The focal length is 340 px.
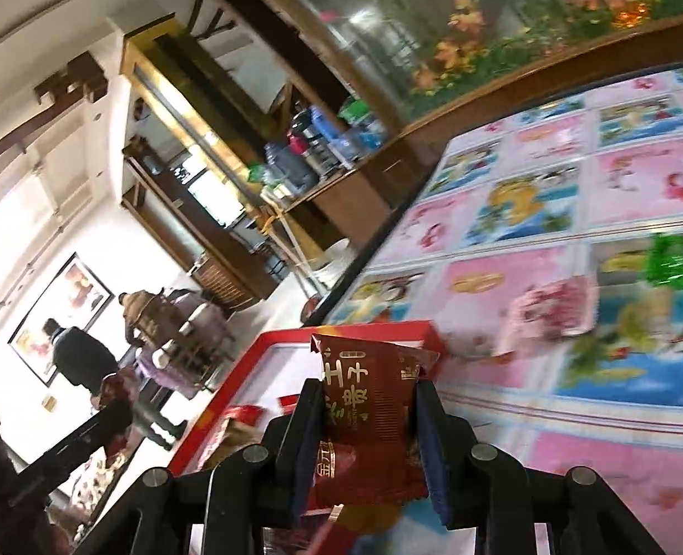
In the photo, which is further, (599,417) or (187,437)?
(187,437)

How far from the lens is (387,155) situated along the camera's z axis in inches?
58.15

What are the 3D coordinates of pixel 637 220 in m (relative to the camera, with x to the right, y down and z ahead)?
(0.219, -0.049, 0.182)

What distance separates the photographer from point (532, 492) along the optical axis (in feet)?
0.19

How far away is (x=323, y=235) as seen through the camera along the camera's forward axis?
2.29m

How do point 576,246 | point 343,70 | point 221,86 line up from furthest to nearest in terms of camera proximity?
point 221,86, point 343,70, point 576,246

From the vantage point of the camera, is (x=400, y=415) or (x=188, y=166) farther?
(x=188, y=166)

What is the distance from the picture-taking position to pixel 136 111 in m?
2.64

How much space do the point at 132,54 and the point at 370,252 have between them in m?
2.55

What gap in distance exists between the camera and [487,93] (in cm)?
104.6

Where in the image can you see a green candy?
(677, 263)

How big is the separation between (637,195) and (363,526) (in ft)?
1.05

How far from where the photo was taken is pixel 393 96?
1.38m

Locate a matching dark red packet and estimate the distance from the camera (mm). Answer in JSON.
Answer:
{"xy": [369, 419], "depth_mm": 105}

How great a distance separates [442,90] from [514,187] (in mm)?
1108

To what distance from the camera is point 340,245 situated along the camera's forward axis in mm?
2203

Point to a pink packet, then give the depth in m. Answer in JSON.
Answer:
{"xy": [546, 313], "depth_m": 0.171}

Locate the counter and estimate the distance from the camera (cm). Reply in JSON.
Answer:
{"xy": [635, 447], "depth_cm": 9.6}

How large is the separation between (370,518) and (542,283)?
7.80 inches

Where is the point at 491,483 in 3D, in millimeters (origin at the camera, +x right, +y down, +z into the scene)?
(32, 45, 59)

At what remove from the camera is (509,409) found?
0.547ft
